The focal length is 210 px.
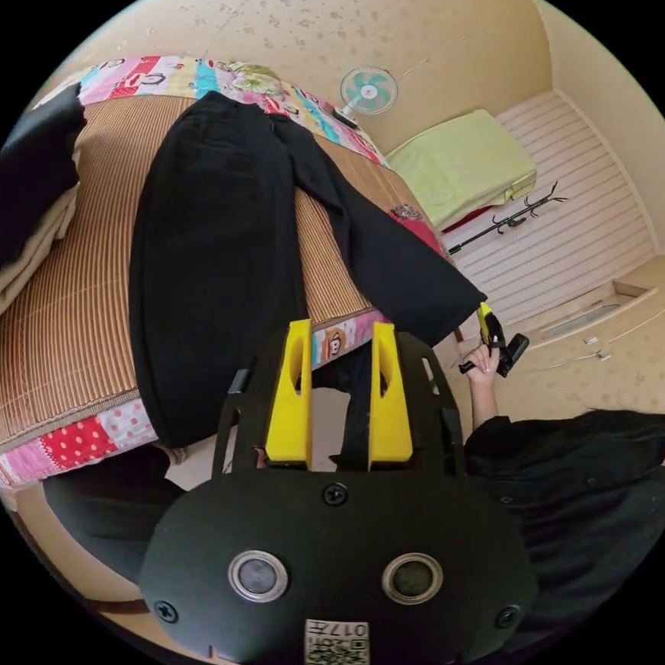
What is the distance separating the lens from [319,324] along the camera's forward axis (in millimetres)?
323

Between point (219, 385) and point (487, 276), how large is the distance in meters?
2.313

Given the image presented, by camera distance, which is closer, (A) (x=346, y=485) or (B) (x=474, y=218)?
(A) (x=346, y=485)

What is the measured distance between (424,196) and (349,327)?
1881 mm

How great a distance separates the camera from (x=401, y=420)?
0.071m

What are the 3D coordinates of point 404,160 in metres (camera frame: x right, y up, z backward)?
(0.638, 1.593, -1.538)

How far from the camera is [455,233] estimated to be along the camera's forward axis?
175.8 centimetres

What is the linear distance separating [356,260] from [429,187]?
1.781 m

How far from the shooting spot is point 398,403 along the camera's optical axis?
0.077 m

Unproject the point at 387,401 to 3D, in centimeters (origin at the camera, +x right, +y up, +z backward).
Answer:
(2.1, -2.6, -7.8)

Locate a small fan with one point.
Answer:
(368,91)

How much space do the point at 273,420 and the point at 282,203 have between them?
382 mm

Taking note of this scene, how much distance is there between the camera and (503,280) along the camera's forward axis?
164.1 centimetres

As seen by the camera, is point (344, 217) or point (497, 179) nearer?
point (344, 217)

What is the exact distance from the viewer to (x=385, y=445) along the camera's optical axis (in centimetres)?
6.4

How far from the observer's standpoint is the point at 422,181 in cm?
153.3

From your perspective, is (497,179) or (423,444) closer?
(423,444)

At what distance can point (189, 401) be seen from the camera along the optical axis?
19.9cm

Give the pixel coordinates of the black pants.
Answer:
[212, 258]
